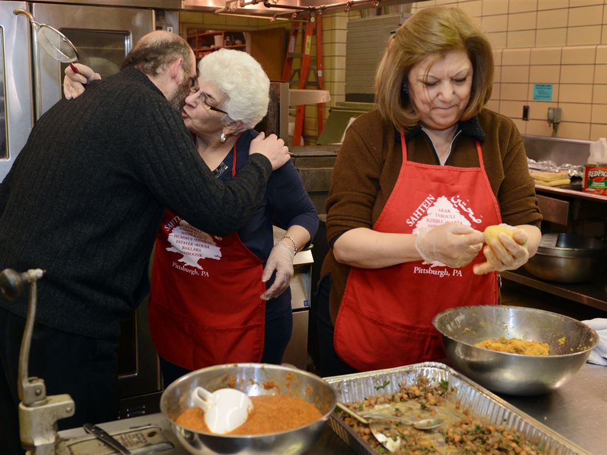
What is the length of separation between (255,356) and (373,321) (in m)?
0.53

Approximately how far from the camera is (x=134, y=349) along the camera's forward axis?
9.67ft

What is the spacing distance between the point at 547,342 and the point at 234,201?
85 cm

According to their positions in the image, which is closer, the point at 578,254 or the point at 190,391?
the point at 190,391

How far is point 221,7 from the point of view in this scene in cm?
371

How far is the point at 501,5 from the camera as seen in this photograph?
527 centimetres

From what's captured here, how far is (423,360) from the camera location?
1738 mm

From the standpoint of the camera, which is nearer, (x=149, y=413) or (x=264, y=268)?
(x=264, y=268)

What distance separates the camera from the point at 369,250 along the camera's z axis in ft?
5.36

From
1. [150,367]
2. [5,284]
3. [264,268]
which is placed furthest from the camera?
[150,367]

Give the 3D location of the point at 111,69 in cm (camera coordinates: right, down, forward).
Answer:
(-83, -68, 279)

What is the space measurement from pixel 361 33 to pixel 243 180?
12.3ft

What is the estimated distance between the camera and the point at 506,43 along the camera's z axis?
17.3 ft

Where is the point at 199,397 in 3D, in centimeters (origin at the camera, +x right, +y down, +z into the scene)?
(-18, 30, 113)

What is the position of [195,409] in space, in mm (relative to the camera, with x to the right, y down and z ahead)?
(-191, 321, 1146)

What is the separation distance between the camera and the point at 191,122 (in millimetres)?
1923

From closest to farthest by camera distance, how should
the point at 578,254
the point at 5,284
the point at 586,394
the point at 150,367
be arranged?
the point at 5,284
the point at 586,394
the point at 150,367
the point at 578,254

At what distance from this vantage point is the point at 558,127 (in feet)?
15.8

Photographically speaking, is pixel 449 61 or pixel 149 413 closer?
pixel 449 61

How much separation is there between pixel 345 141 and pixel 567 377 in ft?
2.72

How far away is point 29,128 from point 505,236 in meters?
2.05

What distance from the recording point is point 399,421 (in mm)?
1273

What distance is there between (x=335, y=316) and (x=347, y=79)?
386cm
